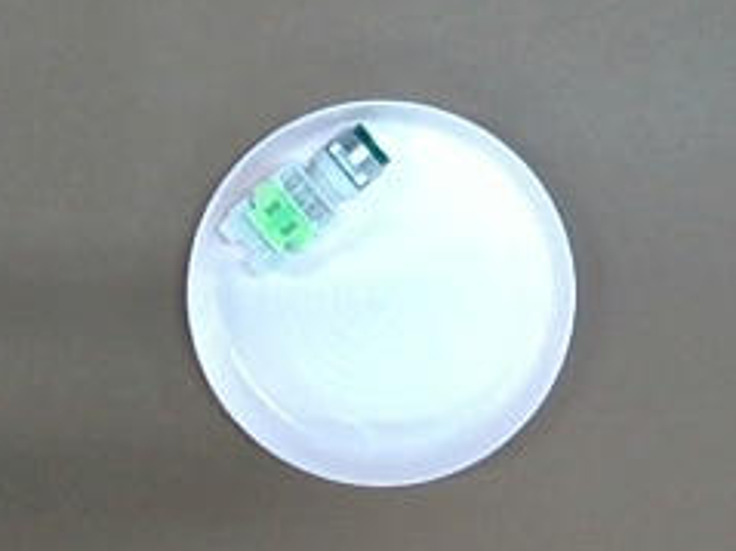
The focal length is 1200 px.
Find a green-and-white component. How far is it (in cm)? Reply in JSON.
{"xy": [294, 204], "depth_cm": 54.7}
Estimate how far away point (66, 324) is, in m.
0.580
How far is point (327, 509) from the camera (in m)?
0.595
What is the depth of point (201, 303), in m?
0.566
